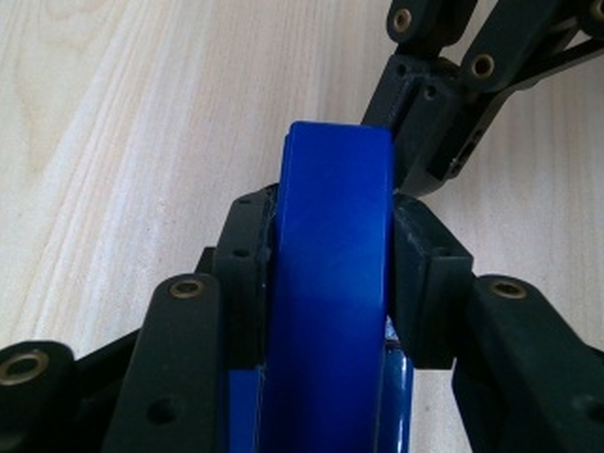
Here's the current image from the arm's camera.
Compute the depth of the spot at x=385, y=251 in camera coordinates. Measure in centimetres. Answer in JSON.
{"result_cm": 7.4}

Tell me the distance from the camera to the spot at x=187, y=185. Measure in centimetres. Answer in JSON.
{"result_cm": 14.8}

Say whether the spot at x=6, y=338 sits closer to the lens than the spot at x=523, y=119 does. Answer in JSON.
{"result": true}

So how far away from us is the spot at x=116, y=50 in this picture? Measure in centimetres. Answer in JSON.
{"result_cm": 16.9}

